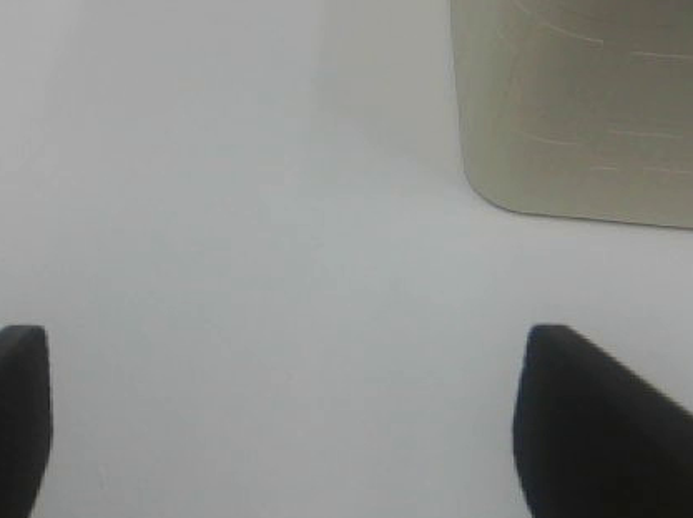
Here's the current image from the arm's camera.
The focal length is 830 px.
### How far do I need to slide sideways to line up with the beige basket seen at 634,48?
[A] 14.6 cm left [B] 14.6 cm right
B

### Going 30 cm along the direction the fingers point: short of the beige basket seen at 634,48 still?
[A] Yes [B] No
B

